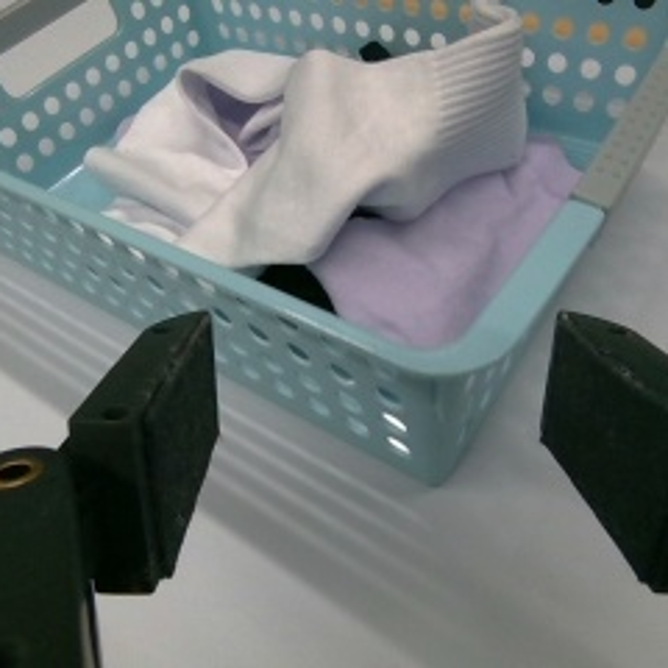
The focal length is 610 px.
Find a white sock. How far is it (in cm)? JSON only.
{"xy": [404, 123], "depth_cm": 21.5}
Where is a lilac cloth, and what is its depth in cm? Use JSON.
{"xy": [413, 274], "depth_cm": 22.1}
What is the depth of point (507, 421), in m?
0.212
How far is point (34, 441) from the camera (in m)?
0.237
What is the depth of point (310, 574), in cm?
19.1
